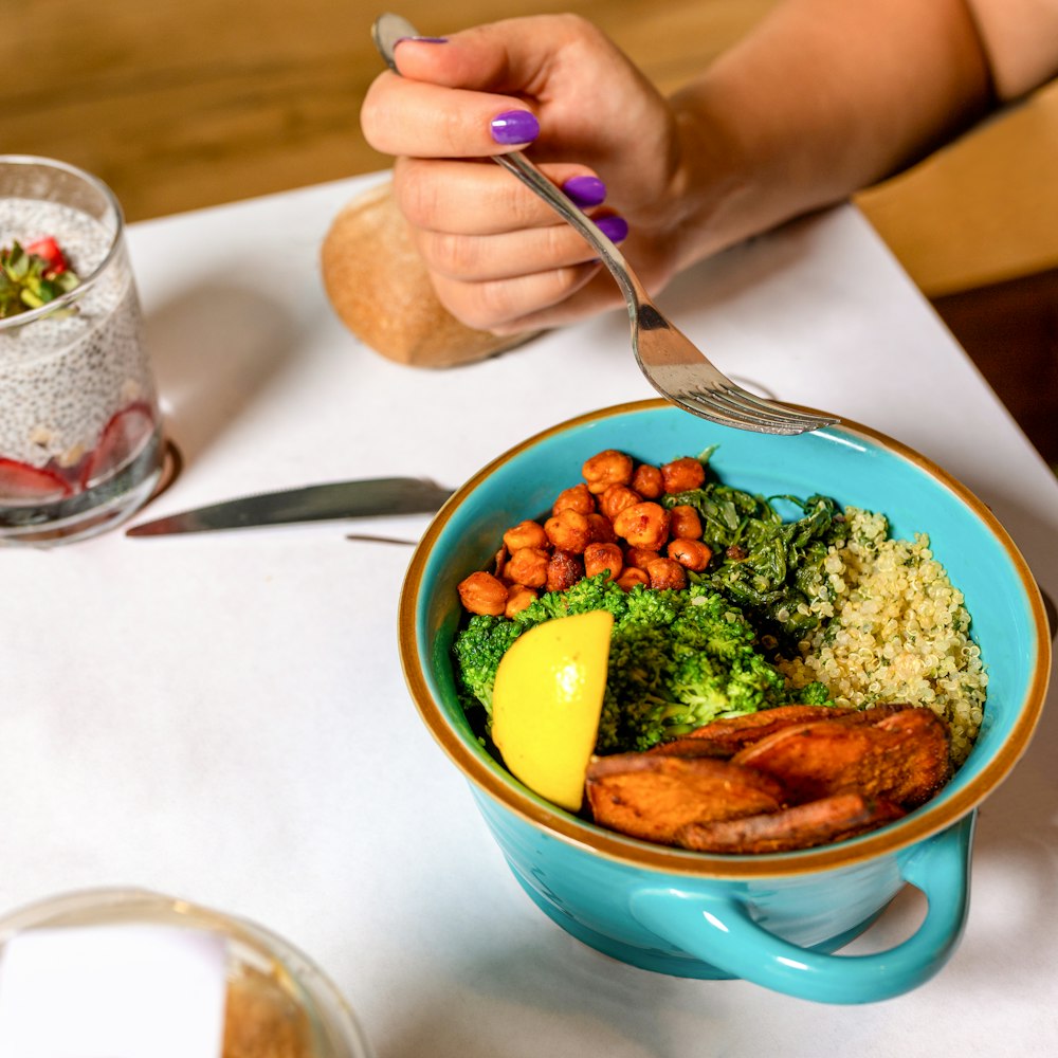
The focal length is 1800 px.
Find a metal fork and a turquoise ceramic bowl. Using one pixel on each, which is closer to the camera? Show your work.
Metal fork: pixel (644, 315), depth ≈ 51.3 cm
Turquoise ceramic bowl: pixel (770, 888), depth ≈ 38.8 cm
Comparison: 38.8 < 51.3
Closer: turquoise ceramic bowl
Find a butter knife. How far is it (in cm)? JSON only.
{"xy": [306, 506], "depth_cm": 55.7}
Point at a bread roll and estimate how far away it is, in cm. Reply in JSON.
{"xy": [395, 290], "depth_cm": 60.1}
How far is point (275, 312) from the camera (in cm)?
63.4
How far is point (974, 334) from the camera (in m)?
0.723
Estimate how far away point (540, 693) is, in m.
0.409
